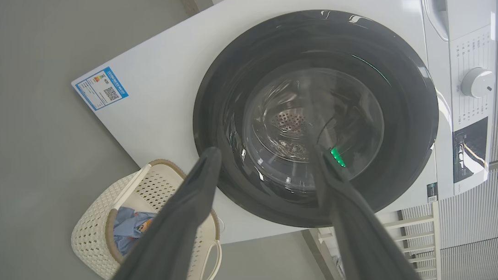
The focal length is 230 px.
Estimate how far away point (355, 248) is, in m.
0.068
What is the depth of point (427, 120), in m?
0.412
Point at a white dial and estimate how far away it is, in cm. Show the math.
Pixel: (477, 82)
Edges: (473, 97), (481, 68)
Size in the image = √((481 - 473)² + (97 - 68)²) = 30 px
Real size ≈ 5.5 cm
Depth = focal length · real size / size in the image = 230 · 5.5 / 30 = 42.2 cm
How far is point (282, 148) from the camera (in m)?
0.546
